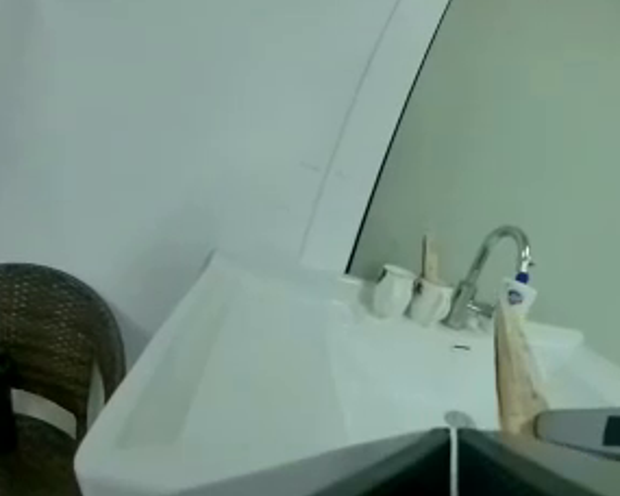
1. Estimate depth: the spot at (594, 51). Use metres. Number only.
0.684
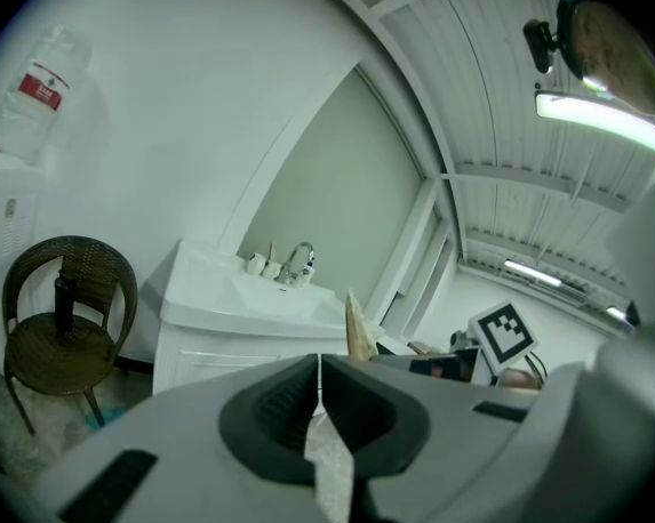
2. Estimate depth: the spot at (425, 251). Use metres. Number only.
2.623
